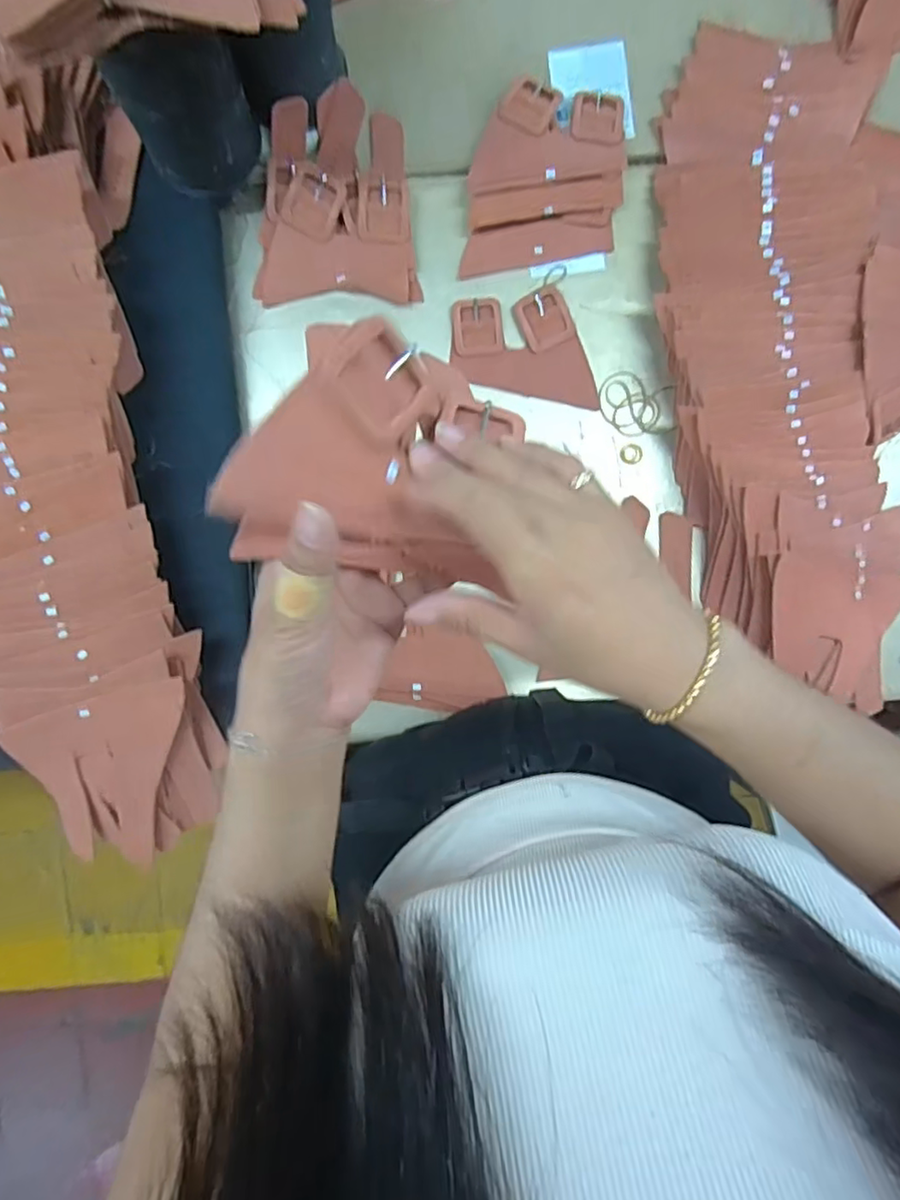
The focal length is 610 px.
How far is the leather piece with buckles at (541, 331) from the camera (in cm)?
57.2
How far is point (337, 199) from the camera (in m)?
0.53
